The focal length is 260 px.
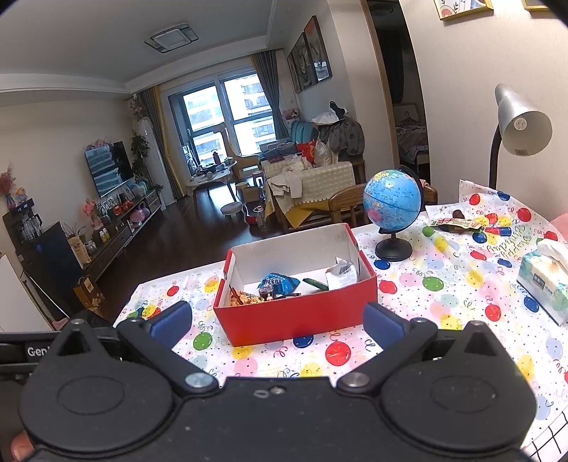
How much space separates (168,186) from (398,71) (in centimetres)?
483.4

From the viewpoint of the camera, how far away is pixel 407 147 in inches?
123.27

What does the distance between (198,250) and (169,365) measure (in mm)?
2718

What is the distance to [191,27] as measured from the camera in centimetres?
232.7

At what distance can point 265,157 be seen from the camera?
300.5cm

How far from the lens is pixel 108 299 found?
211.3 centimetres

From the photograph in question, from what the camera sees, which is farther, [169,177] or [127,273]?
[169,177]

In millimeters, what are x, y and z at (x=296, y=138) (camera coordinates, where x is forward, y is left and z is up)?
(3718, -248, 1542)

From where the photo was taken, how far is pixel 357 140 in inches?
78.13

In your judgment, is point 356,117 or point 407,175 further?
point 356,117

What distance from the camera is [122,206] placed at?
10.612ft

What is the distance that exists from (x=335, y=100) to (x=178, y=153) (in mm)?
3360

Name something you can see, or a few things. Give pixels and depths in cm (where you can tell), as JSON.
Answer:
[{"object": "tissue pack", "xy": [543, 284]}, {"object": "blue globe", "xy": [392, 206], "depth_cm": 49.4}, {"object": "desk lamp", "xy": [522, 121]}, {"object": "red box", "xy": [298, 316], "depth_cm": 41.7}]

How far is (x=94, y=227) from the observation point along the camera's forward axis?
8.758ft

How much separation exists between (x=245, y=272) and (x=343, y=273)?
0.229m

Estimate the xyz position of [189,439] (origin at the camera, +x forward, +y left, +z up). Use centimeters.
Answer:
(3.7, 1.7, -3.7)

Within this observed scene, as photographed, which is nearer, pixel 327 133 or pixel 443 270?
pixel 443 270

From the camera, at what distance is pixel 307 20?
6.661ft
